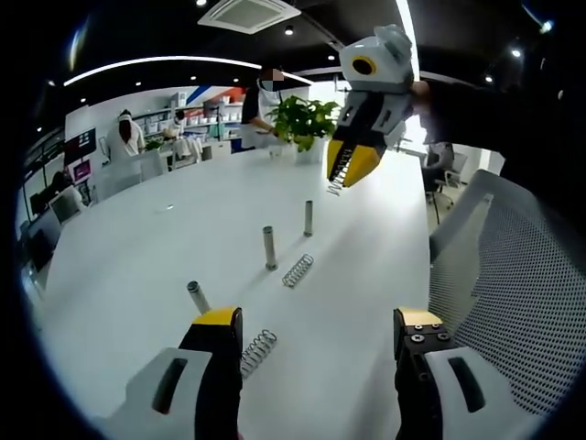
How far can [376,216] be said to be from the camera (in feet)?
1.312

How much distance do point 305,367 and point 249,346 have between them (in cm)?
5.4

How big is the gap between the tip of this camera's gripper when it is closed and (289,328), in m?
0.072

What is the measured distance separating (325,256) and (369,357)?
16.1cm

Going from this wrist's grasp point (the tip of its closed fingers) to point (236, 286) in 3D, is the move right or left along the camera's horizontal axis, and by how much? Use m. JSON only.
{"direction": "left", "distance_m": 0.089}

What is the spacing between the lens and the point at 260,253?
10.88 inches

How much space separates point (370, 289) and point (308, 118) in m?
0.725

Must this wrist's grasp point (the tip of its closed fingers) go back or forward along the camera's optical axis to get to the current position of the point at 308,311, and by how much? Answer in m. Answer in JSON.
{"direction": "forward", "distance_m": 0.075}

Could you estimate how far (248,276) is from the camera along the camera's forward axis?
0.233 m

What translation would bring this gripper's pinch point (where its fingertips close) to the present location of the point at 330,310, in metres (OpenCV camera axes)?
(0.021, 0.033, 0.077)

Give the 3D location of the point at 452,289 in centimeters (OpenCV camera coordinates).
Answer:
(19.2, 8.4, 19.1)

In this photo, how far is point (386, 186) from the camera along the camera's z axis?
0.616 m

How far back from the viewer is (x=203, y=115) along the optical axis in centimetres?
278.0

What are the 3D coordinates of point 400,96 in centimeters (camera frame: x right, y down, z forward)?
(10.8, -14.9, 16.8)

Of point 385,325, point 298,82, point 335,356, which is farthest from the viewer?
point 298,82

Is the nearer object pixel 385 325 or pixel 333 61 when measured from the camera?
pixel 385 325

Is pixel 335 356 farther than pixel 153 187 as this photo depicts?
No

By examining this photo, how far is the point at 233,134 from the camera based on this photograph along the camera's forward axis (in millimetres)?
3566

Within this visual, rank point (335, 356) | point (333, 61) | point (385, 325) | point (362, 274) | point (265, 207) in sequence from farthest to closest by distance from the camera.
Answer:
point (333, 61) → point (265, 207) → point (362, 274) → point (385, 325) → point (335, 356)

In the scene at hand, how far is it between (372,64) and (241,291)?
293 mm

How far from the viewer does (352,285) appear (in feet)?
0.740

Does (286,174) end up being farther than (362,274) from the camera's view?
Yes

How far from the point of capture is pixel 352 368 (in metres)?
0.131

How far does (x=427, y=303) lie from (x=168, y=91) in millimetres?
4569

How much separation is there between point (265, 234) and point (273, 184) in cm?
37.8

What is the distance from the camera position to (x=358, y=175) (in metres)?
0.196

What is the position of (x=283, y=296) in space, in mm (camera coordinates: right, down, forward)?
(-27, 81, 207)
